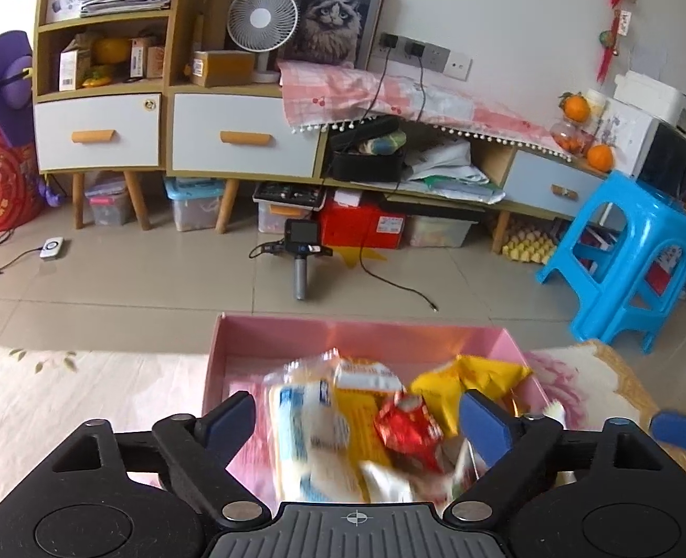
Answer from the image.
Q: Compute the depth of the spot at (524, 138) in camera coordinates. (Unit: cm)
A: approx. 99.0 cm
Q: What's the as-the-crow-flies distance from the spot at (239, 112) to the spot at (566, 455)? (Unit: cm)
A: approx. 92.4 cm
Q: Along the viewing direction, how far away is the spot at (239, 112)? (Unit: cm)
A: approx. 83.7 cm
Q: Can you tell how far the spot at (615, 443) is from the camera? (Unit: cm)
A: approx. 7.1 cm
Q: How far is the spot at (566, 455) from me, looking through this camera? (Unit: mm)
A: approx. 79 mm
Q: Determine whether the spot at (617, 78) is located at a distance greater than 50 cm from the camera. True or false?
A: true
